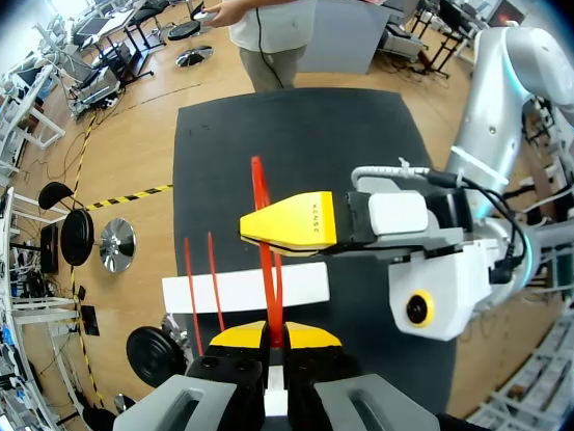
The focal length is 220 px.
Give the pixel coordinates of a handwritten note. I'd need a view that shows the handwritten note, and this one doesn't.
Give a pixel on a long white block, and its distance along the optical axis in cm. (244, 289), 33 centimeters
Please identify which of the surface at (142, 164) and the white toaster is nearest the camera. I don't see the white toaster anywhere in the frame.
